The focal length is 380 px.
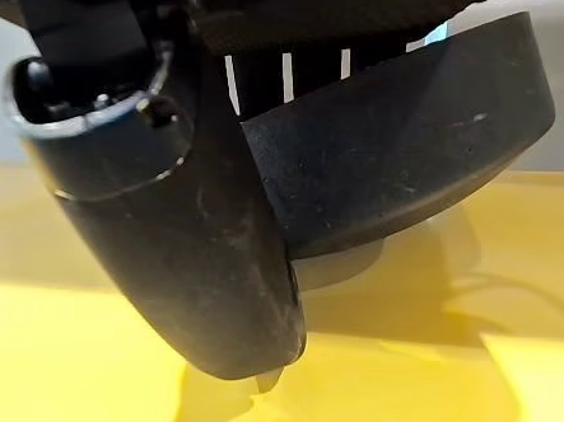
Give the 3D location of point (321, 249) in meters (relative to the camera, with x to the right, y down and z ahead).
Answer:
(0.009, 0.009, 0.090)

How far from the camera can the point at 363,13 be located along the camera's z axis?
5.7 cm

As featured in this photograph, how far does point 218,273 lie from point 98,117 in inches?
1.25

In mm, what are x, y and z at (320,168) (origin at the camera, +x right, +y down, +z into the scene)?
(9, -10, 88)

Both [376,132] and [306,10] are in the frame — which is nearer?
[306,10]

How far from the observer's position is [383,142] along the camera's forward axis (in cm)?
8.4

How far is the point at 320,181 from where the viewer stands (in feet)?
0.29

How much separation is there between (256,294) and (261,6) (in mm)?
49

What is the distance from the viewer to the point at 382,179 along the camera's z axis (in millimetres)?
84

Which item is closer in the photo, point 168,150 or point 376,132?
point 168,150

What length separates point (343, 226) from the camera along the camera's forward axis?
86 mm

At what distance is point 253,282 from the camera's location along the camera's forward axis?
7.1 cm

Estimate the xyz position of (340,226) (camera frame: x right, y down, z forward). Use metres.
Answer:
(0.013, 0.003, 0.086)

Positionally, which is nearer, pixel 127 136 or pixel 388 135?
pixel 127 136

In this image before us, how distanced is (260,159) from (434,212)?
43mm

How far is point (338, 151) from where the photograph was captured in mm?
87

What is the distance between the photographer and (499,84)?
0.267 ft

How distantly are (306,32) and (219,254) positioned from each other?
4.0 centimetres

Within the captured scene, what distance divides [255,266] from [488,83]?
0.06 meters

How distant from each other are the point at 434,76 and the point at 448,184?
0.02 meters

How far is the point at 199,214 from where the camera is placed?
0.197 ft
